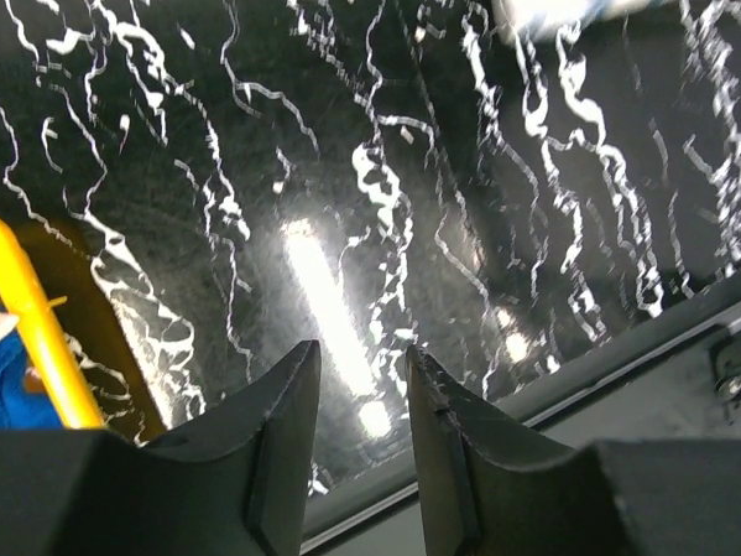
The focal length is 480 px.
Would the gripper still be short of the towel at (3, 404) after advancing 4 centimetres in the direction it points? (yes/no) no
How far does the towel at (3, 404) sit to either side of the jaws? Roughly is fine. 7 inches left, more or less.
